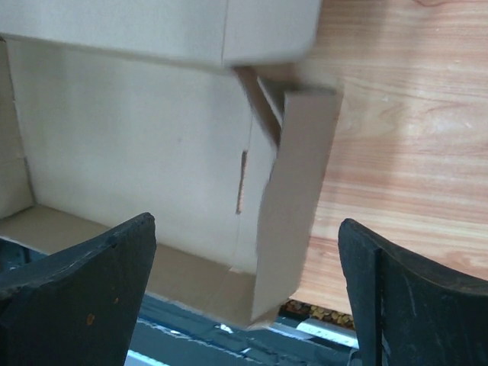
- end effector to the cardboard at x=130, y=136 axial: 6.0 inches
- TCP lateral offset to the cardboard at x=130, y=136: 4.7 inches left
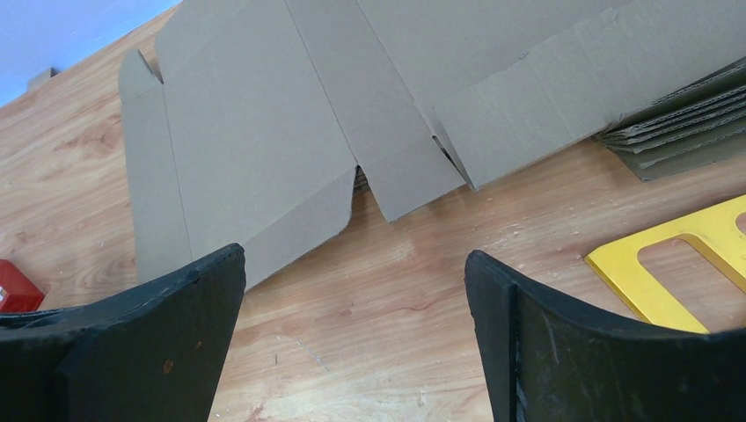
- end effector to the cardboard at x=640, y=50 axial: 4.9 inches
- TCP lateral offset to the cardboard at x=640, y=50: 6.3 inches right
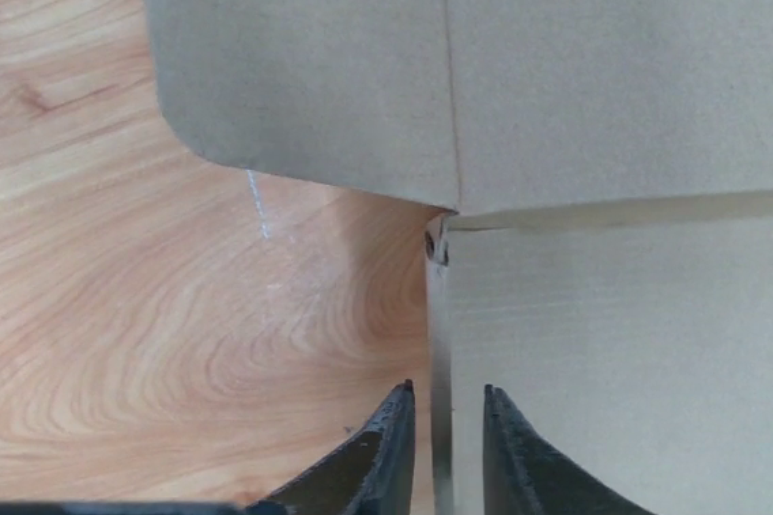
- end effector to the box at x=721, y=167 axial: 1.3 inches
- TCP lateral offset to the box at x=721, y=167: 2.5 inches right
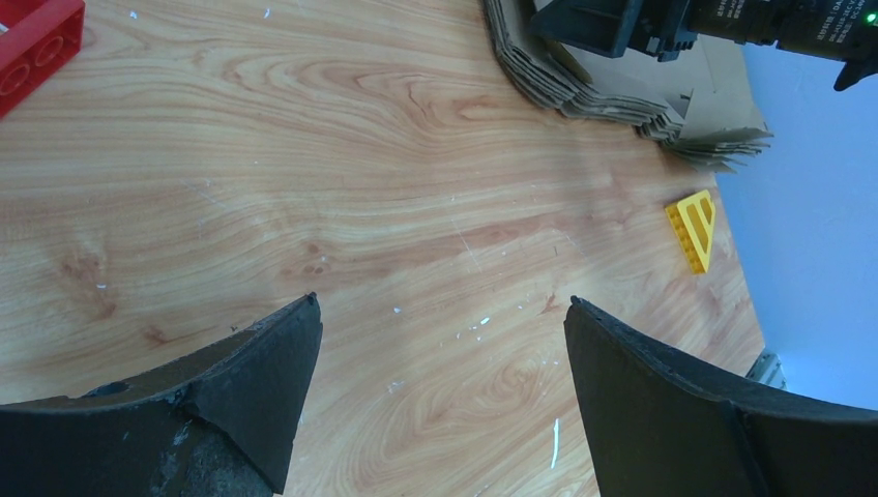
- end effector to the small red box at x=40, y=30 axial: 2.6 inches
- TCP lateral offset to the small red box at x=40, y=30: 5.1 inches left
